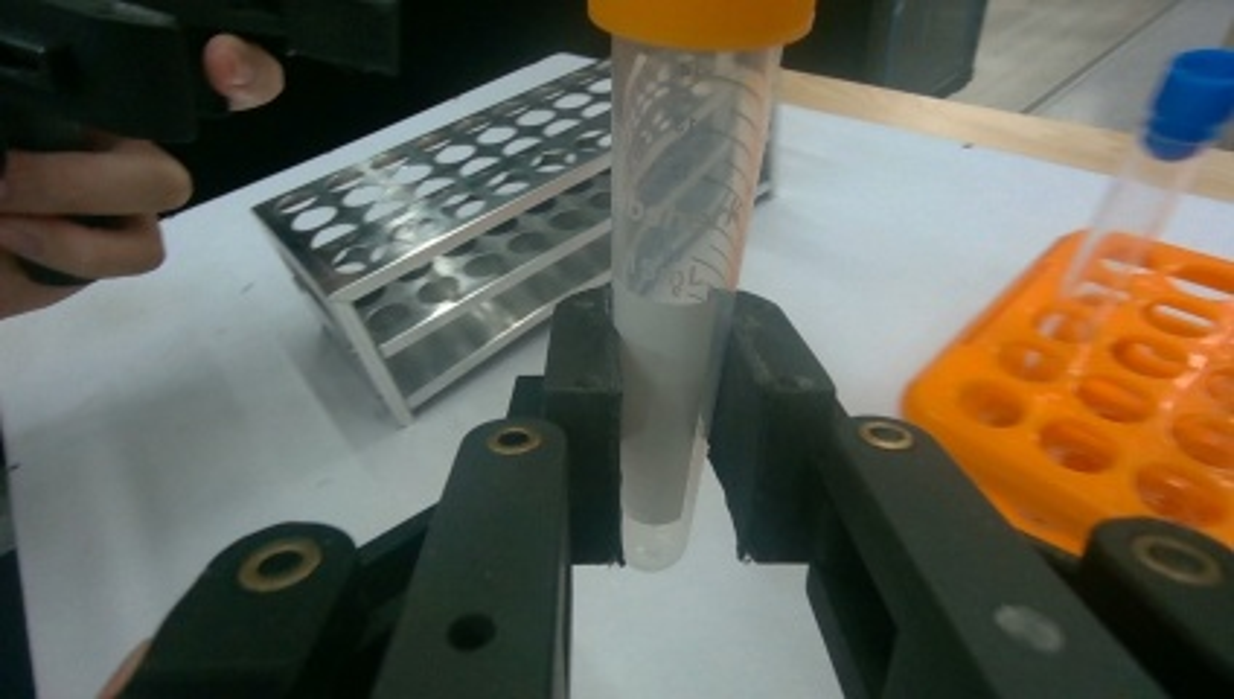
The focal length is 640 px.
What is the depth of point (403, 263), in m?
0.237
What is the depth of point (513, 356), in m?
0.296
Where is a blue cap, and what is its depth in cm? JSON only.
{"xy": [1194, 103], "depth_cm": 13.7}
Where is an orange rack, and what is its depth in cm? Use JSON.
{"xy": [1072, 400], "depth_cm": 17.5}
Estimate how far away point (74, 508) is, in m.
0.265
